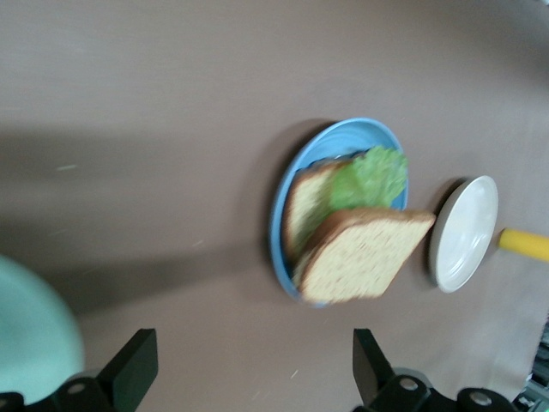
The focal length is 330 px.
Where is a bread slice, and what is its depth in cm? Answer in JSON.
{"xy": [355, 253], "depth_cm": 31.2}
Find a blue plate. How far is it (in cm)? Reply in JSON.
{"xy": [349, 136], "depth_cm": 34.2}
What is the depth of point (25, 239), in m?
0.20
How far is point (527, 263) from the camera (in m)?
0.93
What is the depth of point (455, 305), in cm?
66.7
